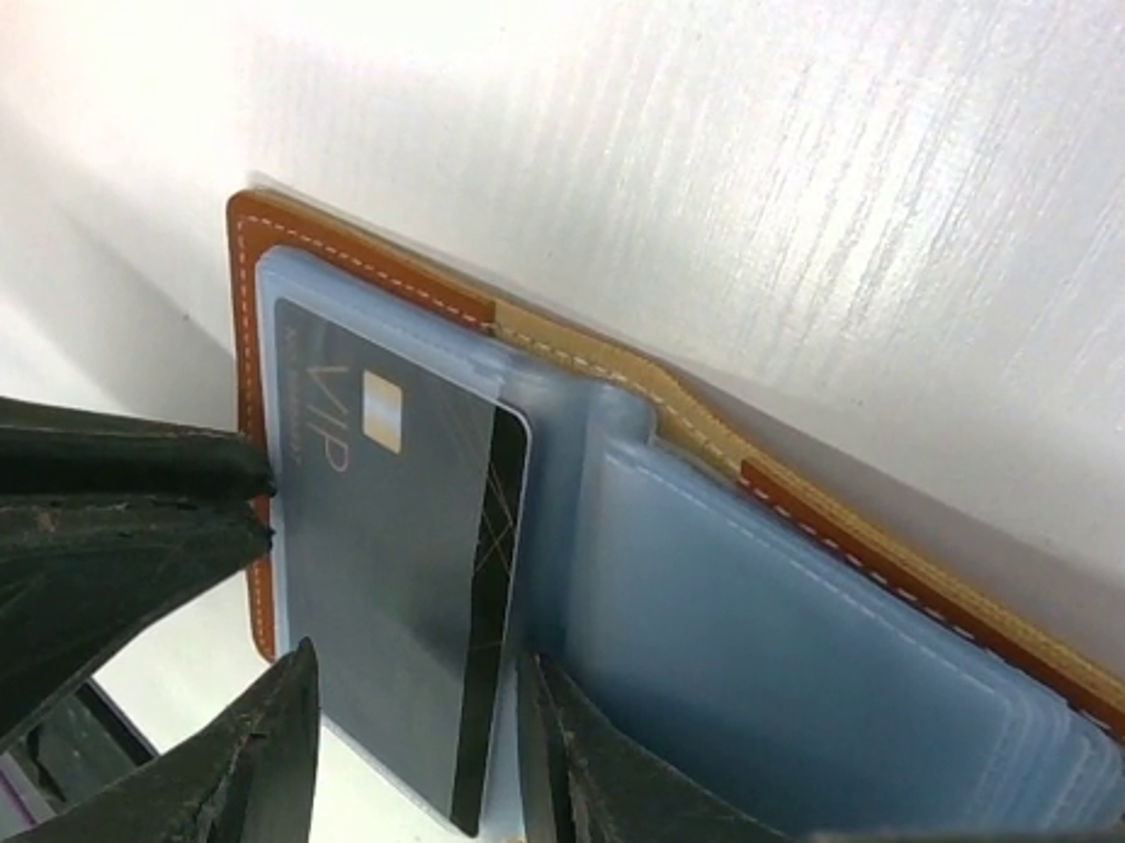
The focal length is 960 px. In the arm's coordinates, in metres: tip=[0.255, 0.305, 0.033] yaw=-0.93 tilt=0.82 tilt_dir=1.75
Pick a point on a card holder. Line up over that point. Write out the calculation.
Card holder: pixel (1111, 759)
Going straight down, the gripper lands at: (450, 651)
Offset right in the image: about 0.085 m
Offset up in the image: about 0.029 m (measured parallel to the ground, though from here the point appears below the landing spot)
Image right, in the arm's axes = (cos(yaw), sin(yaw)) = (cos(-0.93), sin(-0.93)) = (0.598, -0.802)
Image up, in the arm's axes = (-sin(yaw), cos(yaw)) = (0.802, 0.598)
Move = offset right * image right + offset up * image up = 0.085 * (0.598, -0.802) + 0.029 * (0.802, 0.598) = (0.074, -0.051) m
Target = tip + move = (0.255, 0.305) + (0.074, -0.051) = (0.329, 0.254) m
Length of the move = sqrt(0.074^2 + (-0.051)^2) = 0.090 m
Lined up before the move (within 0.02 m)? 0.090 >= 0.02, so no
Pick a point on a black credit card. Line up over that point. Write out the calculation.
Black credit card: pixel (404, 467)
Going straight down, the gripper lands at: (450, 651)
Offset right in the image: about -0.009 m
Offset up in the image: about 0.029 m
Image right, in the arm's axes = (cos(yaw), sin(yaw)) = (cos(-0.93), sin(-0.93)) = (0.598, -0.802)
Image up, in the arm's axes = (-sin(yaw), cos(yaw)) = (0.802, 0.598)
Move = offset right * image right + offset up * image up = -0.009 * (0.598, -0.802) + 0.029 * (0.802, 0.598) = (0.018, 0.025) m
Target = tip + move = (0.255, 0.305) + (0.018, 0.025) = (0.273, 0.330) m
Length of the move = sqrt(0.018^2 + 0.025^2) = 0.031 m
Lined up before the move (within 0.02 m)? 0.031 >= 0.02, so no
